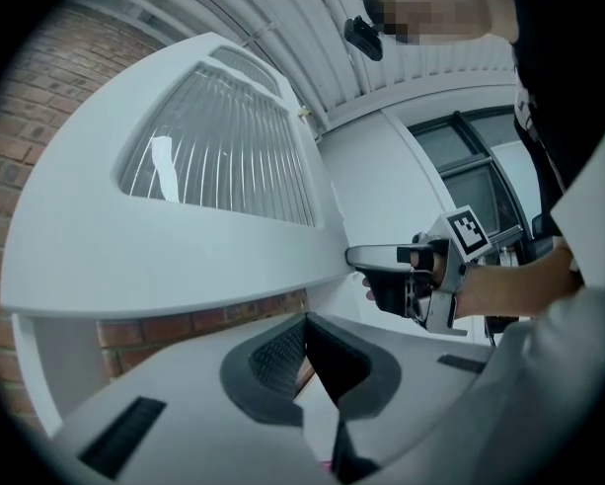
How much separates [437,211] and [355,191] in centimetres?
68.2

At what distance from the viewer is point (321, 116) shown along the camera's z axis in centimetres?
102.3

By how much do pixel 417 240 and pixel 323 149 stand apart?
1563 mm

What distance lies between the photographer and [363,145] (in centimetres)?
122.1

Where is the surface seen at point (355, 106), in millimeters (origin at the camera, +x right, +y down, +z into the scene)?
(557, -1417, 1174)

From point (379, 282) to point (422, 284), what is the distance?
0.062 m

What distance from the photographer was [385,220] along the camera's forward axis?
3.503 feet

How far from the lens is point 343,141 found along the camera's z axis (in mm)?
1322

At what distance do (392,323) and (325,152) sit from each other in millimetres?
1614

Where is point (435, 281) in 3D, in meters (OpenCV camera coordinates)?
(0.161, 0.047, 0.142)

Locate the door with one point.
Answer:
[220, 188]

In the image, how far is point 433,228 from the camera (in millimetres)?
167

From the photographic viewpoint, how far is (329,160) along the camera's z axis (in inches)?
53.75

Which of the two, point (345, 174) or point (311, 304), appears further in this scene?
point (345, 174)

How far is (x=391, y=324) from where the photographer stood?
82.4 cm

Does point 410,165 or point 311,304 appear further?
point 410,165

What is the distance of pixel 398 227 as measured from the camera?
1018mm

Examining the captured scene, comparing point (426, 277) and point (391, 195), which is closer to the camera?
point (426, 277)
